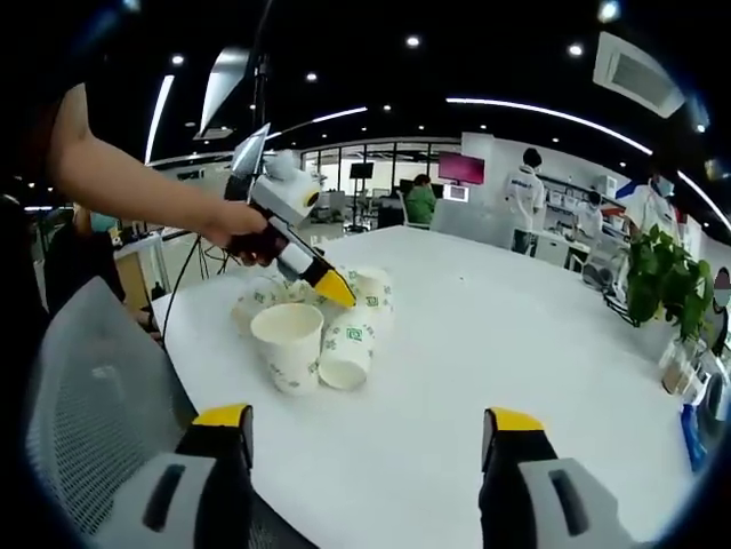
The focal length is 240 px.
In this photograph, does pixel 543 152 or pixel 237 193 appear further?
pixel 543 152

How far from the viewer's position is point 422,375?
279 mm

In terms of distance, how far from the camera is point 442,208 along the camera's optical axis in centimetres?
115.7

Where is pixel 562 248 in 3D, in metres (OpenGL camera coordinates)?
(2.154, 0.510, -1.966)

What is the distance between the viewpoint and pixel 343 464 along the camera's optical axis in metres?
0.171

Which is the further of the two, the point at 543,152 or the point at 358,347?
the point at 543,152

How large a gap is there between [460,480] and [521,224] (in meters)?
2.457

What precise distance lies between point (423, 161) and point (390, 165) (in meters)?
0.769

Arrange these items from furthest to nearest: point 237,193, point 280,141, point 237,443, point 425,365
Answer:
point 280,141
point 237,193
point 425,365
point 237,443

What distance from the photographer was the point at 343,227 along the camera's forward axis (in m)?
4.769

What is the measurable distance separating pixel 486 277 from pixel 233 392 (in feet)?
2.103

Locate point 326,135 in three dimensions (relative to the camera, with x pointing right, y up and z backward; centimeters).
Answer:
(-98.0, 387.8, -487.7)

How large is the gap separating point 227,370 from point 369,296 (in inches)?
8.73

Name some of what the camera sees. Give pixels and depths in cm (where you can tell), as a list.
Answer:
- grey mesh chair [91,389]
- open-mouthed cup [288,343]: 20.6 cm

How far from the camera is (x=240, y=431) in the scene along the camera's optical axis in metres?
0.075

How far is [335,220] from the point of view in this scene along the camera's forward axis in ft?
15.990

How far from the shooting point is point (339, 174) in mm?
5092

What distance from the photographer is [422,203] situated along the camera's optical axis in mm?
2261
